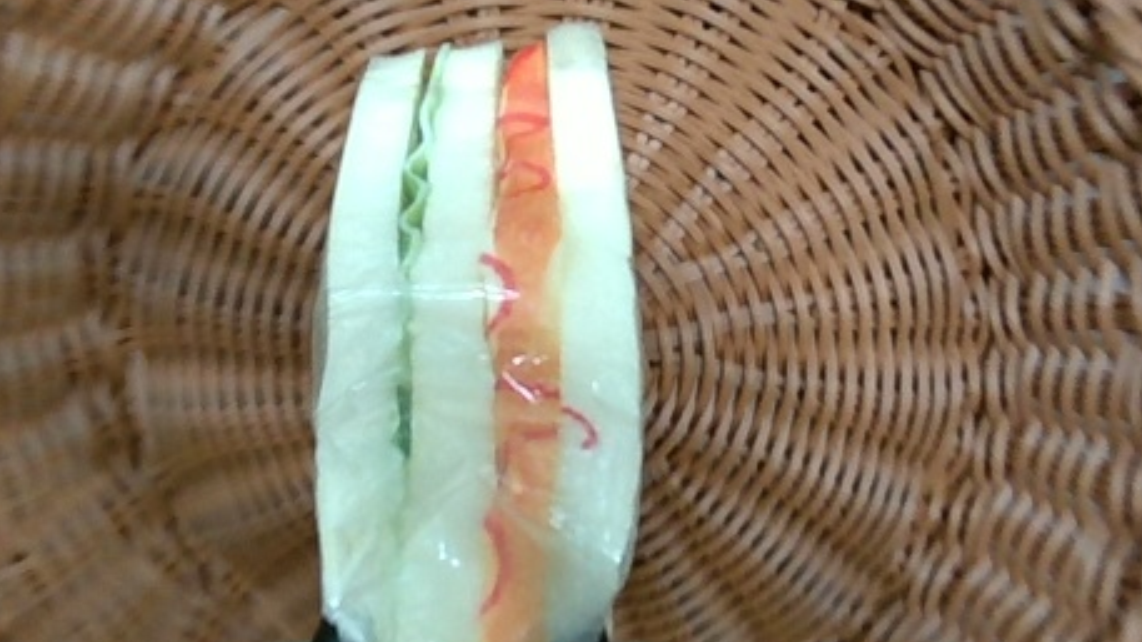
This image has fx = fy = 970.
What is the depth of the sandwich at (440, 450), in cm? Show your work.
Real size ~ 4.7 cm
Edge pixels: (316, 450), (640, 450)
Apparent size = 640 - 316 = 324 px
Distance from the camera = focal length * real size / apparent size = 970 * 4.7 / 324 = 14.1 cm
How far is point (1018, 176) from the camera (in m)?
0.219
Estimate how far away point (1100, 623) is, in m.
0.205
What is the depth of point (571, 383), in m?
0.142
